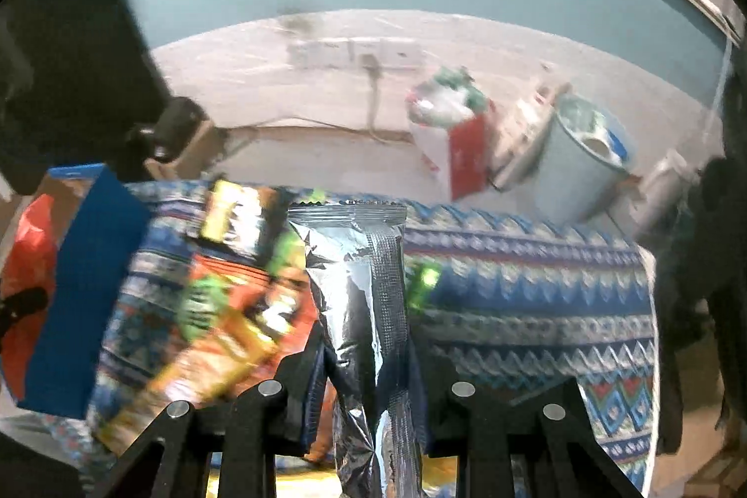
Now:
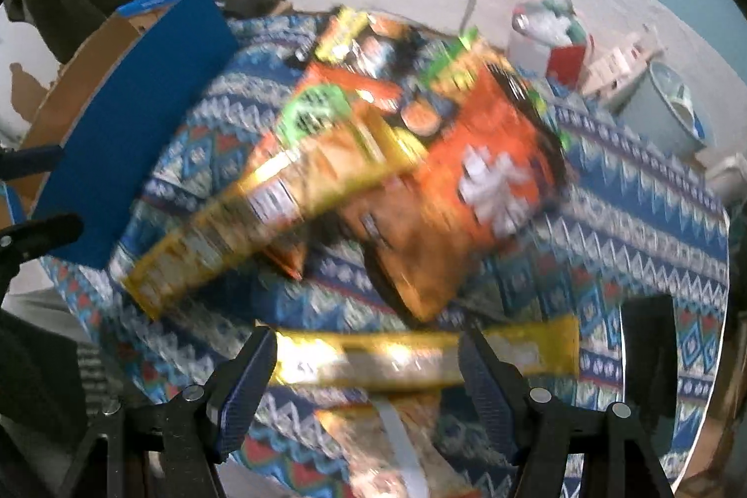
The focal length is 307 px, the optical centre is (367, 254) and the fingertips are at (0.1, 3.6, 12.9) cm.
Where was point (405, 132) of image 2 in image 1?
[261, 327]
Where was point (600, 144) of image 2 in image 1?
[473, 257]
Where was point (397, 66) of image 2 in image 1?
[270, 234]
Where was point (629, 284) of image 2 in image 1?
[523, 384]
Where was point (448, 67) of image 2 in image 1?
[295, 251]
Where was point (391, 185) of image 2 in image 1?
[257, 373]
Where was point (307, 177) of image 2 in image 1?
[198, 375]
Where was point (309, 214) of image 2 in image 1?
[209, 398]
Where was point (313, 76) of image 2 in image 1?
[198, 266]
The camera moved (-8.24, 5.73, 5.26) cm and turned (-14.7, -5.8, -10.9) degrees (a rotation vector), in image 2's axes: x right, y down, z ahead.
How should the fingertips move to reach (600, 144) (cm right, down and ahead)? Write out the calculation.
Same point in image 1: (473, 257)
Lens distortion: too large to triangulate
Depth ≈ 21.0 cm
Right of the camera ≈ 21.6 cm
Down from the camera ≈ -10.2 cm
Offset = (right, down, depth) - fingertips = (21.6, -10.2, 21.0) - (0.1, 3.6, 12.9) = (21.5, -13.8, 8.1) cm
Would closing now pinch that exact spot? no
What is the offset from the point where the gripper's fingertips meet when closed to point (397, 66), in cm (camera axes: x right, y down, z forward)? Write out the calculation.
Same point in image 1: (270, 234)
Lens distortion: too large to triangulate
Depth ≈ 23.5 cm
Right of the camera ≈ 2.6 cm
Down from the camera ≈ -16.7 cm
Offset = (right, down, depth) - fingertips = (2.6, -16.7, 23.5) - (0.1, 3.6, 12.9) = (2.5, -20.3, 10.6) cm
Would closing now pinch that exact spot? no
